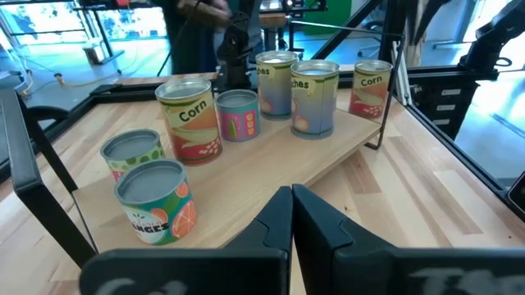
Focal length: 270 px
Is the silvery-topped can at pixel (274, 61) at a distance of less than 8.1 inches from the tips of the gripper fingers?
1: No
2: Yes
1

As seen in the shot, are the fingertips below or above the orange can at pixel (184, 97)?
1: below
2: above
1

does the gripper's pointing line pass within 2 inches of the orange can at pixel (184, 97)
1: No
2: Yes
1

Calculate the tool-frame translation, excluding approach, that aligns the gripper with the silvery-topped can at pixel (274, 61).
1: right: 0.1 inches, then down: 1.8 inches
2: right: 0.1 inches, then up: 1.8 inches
2

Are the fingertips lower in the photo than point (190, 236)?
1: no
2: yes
1

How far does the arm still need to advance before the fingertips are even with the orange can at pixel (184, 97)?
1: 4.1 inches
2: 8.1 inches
2

